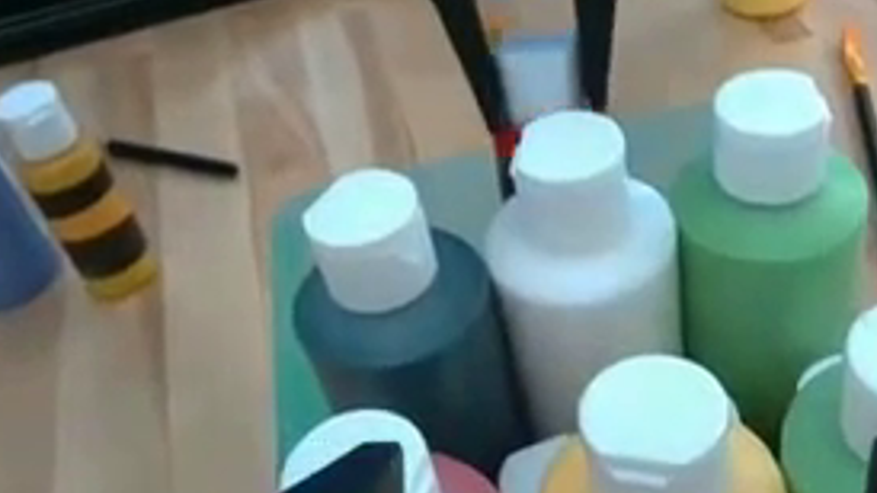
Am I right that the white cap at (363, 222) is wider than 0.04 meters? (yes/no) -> No
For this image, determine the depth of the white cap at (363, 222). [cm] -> 23.5 centimeters
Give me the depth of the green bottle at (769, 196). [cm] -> 25.2 centimeters
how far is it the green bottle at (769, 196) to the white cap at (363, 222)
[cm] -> 9.7 centimeters
